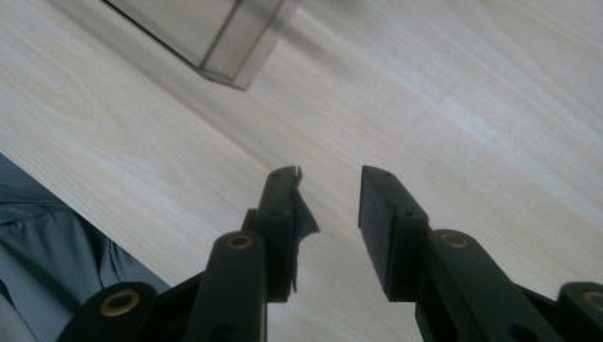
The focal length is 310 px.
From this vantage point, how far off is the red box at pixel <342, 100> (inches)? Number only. No red box in view.
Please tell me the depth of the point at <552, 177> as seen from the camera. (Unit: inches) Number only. 6.9
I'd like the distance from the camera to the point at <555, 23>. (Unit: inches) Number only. 6.6
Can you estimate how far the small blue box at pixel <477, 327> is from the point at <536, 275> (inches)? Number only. Can't see any small blue box.
